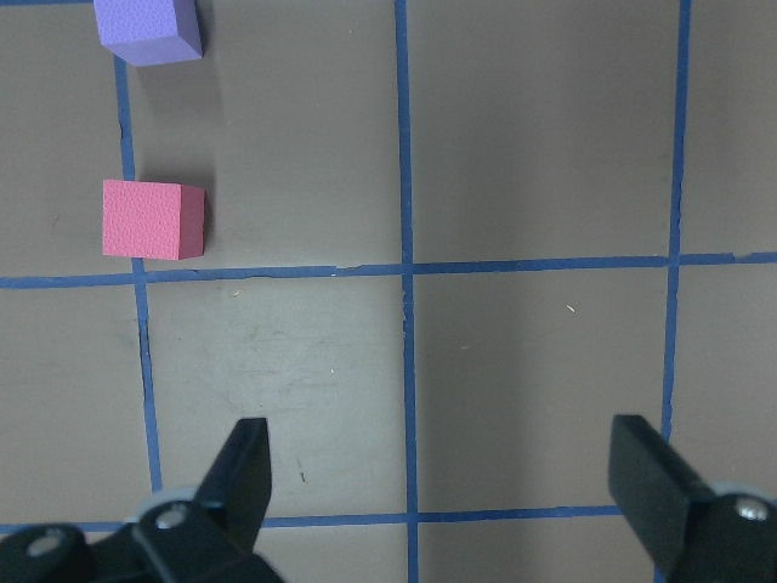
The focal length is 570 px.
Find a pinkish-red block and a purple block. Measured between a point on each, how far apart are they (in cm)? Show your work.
Pinkish-red block: pixel (152, 219), depth ≈ 44.2 cm
Purple block: pixel (143, 30), depth ≈ 41.9 cm
Difference across the image ≈ 13.7 cm
Depth difference = 44.2 - 41.9 = 2.3 cm
Distance = sqrt(difference across the image^2 + depth difference^2) = sqrt(13.7^2 + 2.3^2) = 13.9 cm
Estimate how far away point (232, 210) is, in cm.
50.0
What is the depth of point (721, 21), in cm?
48.6
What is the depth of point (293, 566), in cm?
54.8
